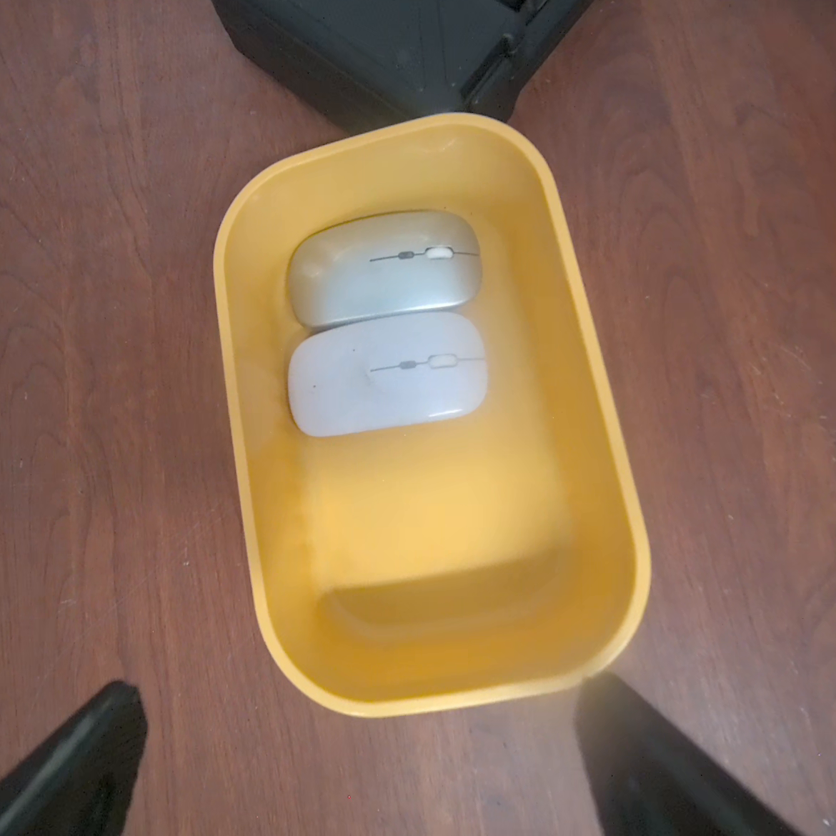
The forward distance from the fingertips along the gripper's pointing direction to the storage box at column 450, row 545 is 0.145 m.
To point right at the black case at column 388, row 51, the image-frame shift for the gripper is up.
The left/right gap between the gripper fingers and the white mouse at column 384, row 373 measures 0.009 m to the right.
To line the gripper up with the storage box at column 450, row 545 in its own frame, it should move 0.046 m to the right and 0.090 m down.
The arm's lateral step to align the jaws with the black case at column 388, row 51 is 0.011 m to the right.
